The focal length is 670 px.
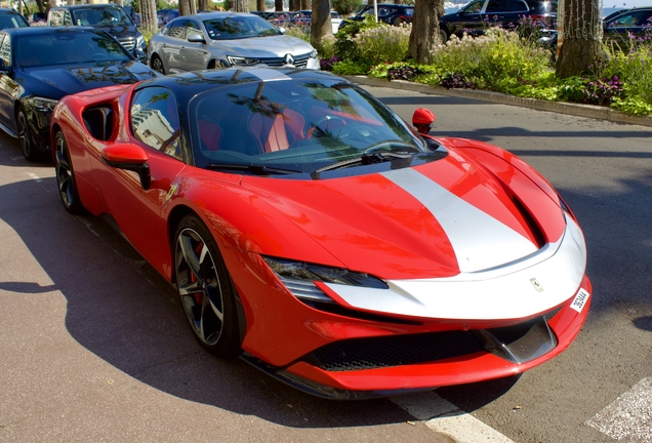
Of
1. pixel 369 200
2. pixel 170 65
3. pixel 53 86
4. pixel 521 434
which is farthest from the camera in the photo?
pixel 170 65

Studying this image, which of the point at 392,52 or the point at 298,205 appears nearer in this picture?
the point at 298,205

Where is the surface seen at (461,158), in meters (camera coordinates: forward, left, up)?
(4.06, -0.82, 0.38)

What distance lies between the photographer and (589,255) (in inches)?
187

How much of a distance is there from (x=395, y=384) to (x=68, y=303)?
2.42 meters

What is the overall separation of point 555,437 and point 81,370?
2259mm

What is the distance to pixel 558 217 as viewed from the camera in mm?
3457

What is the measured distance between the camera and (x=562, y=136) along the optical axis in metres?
8.73

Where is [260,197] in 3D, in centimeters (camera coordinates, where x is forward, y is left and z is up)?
(326, 32, 12)

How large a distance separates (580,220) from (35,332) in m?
4.13

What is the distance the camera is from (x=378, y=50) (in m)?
16.3

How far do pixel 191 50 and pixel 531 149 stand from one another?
794cm

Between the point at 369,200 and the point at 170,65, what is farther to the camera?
the point at 170,65

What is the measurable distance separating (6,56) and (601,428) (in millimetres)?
8557

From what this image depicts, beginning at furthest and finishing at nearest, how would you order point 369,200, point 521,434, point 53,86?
1. point 53,86
2. point 369,200
3. point 521,434

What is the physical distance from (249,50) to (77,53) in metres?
3.97

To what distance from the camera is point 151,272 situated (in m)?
4.63

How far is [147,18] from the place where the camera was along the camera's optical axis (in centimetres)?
2834

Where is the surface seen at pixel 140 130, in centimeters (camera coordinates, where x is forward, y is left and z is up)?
(442, 122, 60)

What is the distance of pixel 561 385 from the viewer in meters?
3.17

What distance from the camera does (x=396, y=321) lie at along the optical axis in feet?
8.71

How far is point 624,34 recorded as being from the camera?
50.0 ft

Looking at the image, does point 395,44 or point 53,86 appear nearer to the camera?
point 53,86
